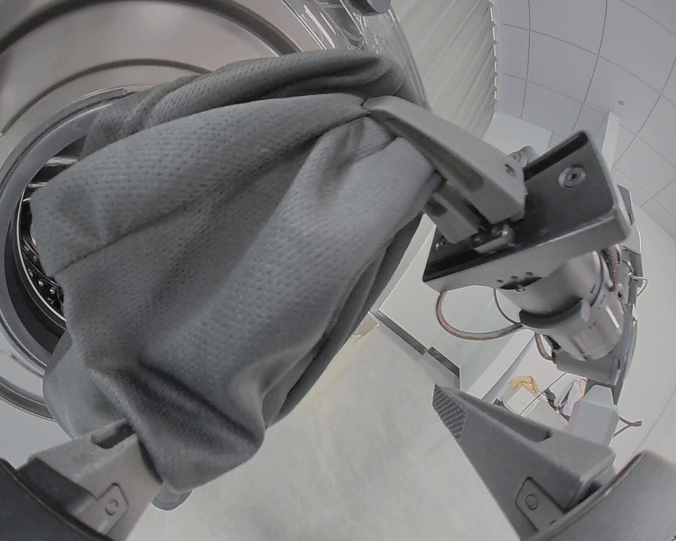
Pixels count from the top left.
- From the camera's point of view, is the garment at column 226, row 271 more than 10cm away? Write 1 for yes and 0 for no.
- 0
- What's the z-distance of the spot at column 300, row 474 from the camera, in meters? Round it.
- ~0.52m
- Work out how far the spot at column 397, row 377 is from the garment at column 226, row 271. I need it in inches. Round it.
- ~65in
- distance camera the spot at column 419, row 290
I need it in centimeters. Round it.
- ~237cm
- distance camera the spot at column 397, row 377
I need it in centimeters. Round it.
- ~149cm
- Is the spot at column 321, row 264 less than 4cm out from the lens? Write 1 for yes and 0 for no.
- 0
